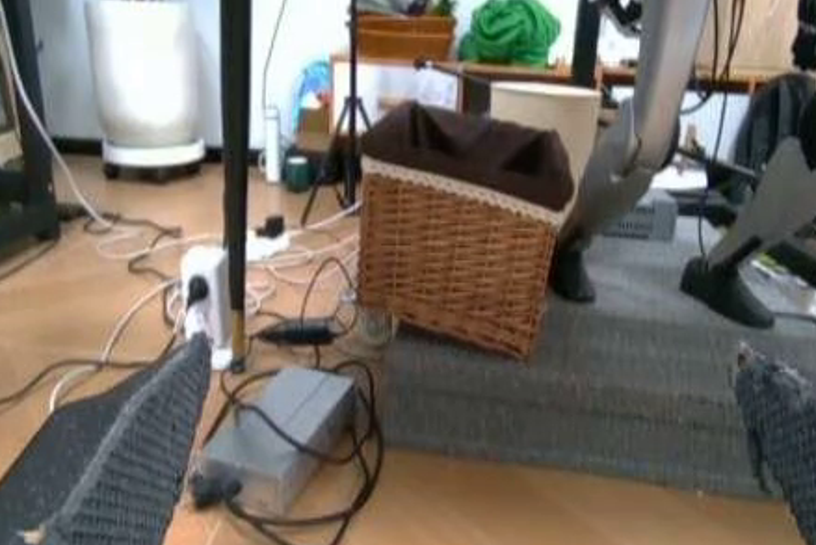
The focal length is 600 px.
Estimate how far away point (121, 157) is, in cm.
222.9
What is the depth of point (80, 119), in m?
2.707
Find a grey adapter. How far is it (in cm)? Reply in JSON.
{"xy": [303, 404], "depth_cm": 94.0}
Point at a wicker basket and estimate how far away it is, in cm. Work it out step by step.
Location: (465, 239)
Edges: (362, 199), (553, 249)
Apparent span = sqrt((553 - 362)^2 + (249 - 199)^2) = 197 px
Actual span ≈ 29.2 cm
Depth = focal length * actual span / apparent span = 600 * 29.2 / 197 = 88.9 cm
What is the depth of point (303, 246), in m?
1.759
